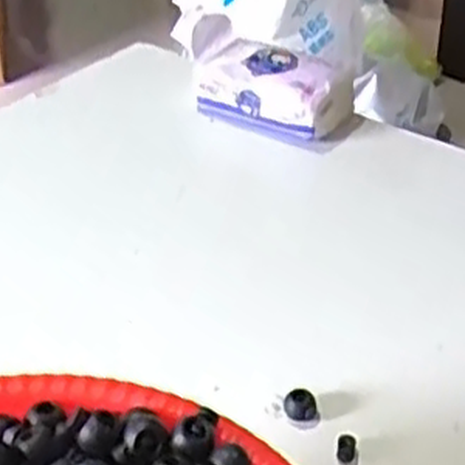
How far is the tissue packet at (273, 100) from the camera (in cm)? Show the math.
Opposite edges: (194, 65), (351, 116)
True size ≈ 12.9 cm
Apparent size = √((351 - 194)² + (116 - 65)²) = 165 px
Focal length ≈ 890 px
Depth = focal length · true size / apparent size = 890 · 12.9 / 165 = 69.6 cm
